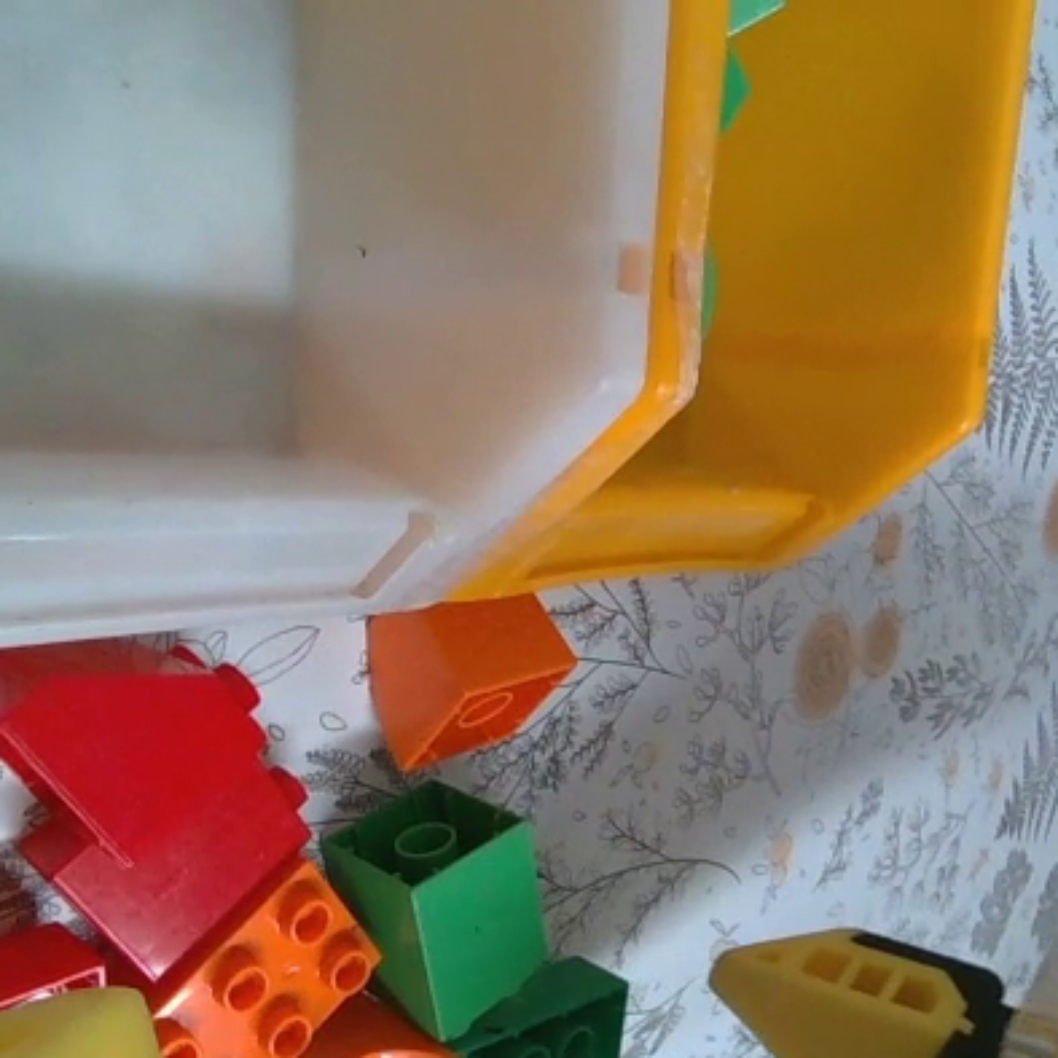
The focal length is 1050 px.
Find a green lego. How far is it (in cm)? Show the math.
Location: (433, 871)
Edges: (398, 801), (503, 998)
Apparent size = √((503 − 398)² + (998 − 801)²) = 223 px
True size ≈ 4.9 cm
Depth = focal length × true size / apparent size = 1050 × 4.9 / 223 = 23.1 cm
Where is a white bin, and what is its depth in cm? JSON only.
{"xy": [140, 315], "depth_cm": 17.2}
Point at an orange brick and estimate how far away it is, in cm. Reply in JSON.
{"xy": [248, 1000], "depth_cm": 19.0}
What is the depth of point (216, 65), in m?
0.173
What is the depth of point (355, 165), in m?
0.179
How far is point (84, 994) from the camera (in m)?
0.087
